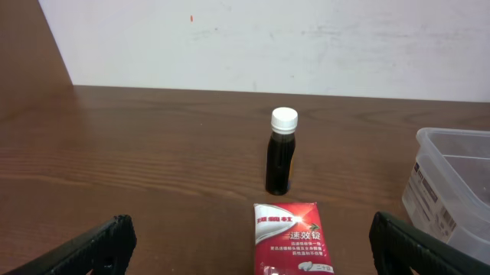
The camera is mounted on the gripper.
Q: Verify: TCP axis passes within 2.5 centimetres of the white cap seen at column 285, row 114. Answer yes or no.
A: no
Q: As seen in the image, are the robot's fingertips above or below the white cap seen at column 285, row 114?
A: below
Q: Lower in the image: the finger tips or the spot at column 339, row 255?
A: the spot at column 339, row 255
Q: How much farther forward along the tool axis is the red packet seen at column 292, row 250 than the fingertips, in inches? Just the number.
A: 3.4
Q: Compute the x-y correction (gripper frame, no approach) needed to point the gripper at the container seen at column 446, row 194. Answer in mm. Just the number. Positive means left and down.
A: [-186, 75]
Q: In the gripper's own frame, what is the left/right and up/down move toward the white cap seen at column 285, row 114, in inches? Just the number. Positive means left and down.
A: [-1.7, 1.1]
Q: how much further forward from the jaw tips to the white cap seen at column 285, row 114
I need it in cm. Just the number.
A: 19.3
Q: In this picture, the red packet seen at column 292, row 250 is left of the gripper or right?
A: right
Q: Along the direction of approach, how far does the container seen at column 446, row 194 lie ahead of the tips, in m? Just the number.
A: 0.112
